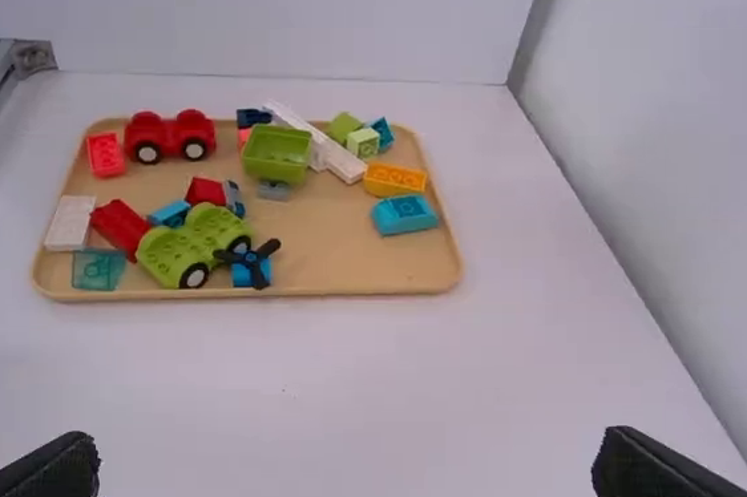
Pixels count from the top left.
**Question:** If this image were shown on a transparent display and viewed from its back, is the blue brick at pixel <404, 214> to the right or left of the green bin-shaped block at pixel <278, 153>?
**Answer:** left

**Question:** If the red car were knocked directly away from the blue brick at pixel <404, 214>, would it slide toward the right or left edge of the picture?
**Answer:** left

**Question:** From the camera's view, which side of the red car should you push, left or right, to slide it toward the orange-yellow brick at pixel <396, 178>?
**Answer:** left

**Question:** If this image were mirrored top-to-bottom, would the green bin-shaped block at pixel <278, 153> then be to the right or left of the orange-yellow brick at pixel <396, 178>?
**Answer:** left

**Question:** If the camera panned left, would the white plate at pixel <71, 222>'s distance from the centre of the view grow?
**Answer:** no

